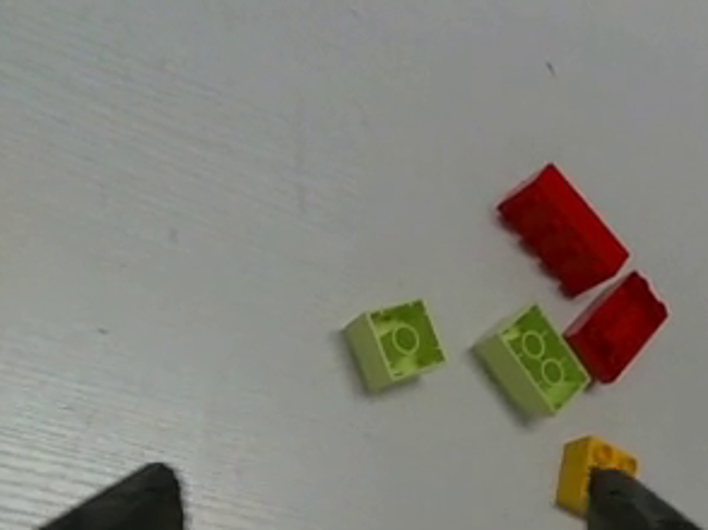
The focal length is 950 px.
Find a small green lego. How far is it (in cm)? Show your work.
Pixel: (526, 355)
Endpoints: (502, 323), (564, 406)
Span in pixels = √((564 - 502)² + (406 - 323)²) = 104 px
True span ≈ 4.9 cm
Distance from the camera = focal length × true span / span in pixels = 950 × 4.9 / 104 = 44.8 cm
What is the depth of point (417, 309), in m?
0.42
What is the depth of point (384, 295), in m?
0.43
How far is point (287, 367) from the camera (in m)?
0.40
